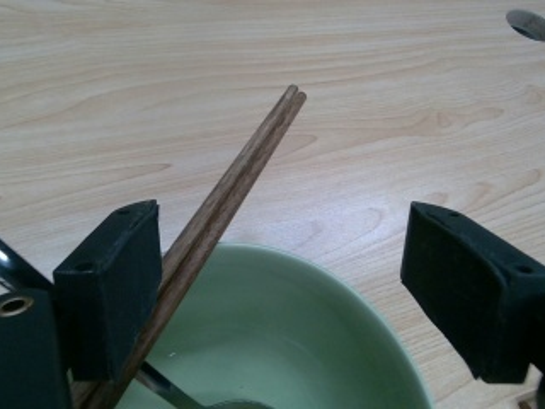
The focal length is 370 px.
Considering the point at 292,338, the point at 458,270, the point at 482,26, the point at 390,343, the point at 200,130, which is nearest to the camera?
the point at 458,270

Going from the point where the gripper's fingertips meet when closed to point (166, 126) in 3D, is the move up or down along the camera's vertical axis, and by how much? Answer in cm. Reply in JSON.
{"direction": "up", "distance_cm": 5.6}

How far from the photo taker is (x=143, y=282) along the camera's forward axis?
3.20 inches

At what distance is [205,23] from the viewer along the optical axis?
287 mm

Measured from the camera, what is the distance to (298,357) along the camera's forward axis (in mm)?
150

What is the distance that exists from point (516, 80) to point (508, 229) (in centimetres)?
15.7

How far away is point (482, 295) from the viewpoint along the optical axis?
7.3cm

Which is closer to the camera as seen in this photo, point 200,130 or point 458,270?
point 458,270

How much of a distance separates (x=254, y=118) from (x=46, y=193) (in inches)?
5.29

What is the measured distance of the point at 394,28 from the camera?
0.332 metres

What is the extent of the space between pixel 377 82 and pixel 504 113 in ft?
0.341

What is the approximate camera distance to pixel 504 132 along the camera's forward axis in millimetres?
289

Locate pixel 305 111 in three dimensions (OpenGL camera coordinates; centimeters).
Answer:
(2.3, 6.5, -26.0)

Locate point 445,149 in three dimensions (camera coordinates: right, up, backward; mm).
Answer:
(121, 39, -268)

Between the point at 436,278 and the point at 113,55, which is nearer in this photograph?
the point at 436,278

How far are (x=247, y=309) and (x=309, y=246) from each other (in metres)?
0.074

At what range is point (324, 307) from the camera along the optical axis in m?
0.131

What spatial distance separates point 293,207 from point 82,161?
12.6cm

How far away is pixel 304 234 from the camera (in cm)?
21.1

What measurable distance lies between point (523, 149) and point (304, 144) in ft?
0.550

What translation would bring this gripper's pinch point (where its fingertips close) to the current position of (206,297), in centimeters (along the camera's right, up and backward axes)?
(-2.6, -2.8, -2.2)

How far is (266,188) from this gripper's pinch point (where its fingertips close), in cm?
11.0

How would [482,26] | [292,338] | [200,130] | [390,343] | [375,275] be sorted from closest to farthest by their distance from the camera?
[390,343] < [292,338] < [375,275] < [200,130] < [482,26]

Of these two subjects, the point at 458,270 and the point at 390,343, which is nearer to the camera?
the point at 458,270

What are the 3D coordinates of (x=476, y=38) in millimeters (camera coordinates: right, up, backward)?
(184, 151, -348)

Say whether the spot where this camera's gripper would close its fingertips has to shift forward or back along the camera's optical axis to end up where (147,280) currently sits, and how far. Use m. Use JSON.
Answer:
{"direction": "back", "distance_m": 0.030}

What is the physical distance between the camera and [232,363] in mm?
158
